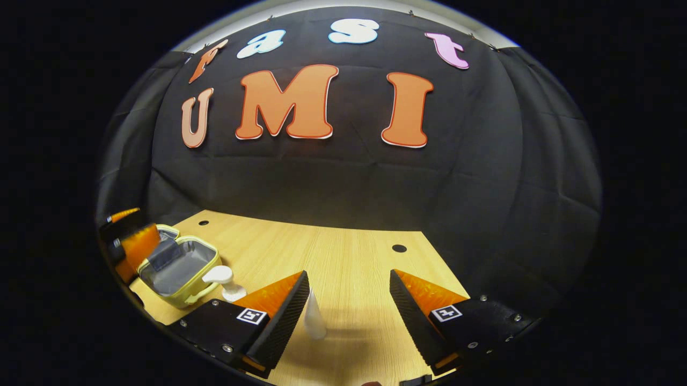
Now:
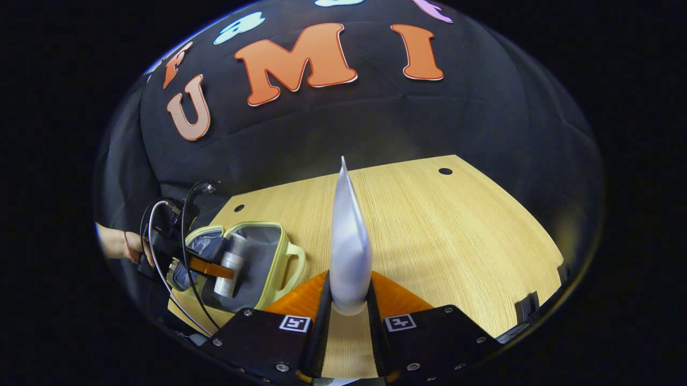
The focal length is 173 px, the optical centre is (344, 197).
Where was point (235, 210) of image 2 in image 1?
[199, 223]
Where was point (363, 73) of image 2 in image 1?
[338, 131]
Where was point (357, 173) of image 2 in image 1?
[314, 230]
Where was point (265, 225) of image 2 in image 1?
[208, 246]
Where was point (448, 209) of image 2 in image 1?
[378, 287]
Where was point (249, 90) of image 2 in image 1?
[240, 122]
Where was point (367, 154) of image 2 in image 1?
[328, 214]
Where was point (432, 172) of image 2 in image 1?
[384, 246]
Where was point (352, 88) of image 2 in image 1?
[325, 145]
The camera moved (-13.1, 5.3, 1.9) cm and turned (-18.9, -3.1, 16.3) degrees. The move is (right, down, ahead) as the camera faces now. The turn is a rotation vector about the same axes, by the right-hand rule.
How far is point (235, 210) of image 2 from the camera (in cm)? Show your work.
In image 1: (199, 223)
Lens distortion: too large to triangulate
Depth by eye: about 64.1 cm
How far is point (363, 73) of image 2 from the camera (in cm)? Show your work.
In image 1: (338, 131)
Lens distortion: too large to triangulate
Depth by eye: about 39.6 cm
